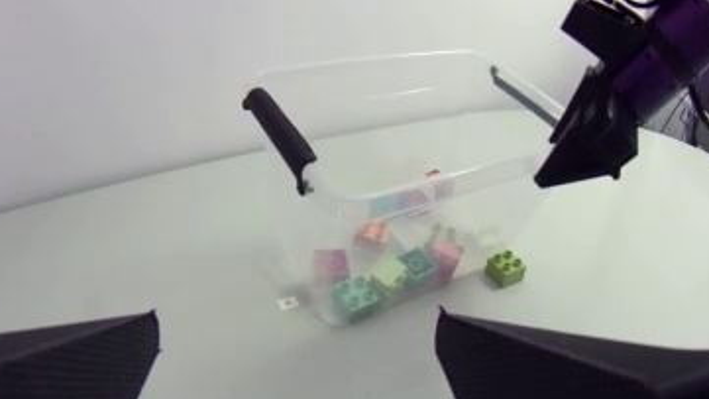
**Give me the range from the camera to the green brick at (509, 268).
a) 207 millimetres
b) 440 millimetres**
b

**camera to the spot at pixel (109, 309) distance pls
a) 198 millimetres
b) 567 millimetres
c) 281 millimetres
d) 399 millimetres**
d

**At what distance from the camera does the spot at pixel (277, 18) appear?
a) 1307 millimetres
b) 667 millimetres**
b

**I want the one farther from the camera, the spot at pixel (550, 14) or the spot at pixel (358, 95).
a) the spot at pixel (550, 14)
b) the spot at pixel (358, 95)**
a

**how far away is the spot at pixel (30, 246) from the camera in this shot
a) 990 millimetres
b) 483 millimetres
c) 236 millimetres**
b

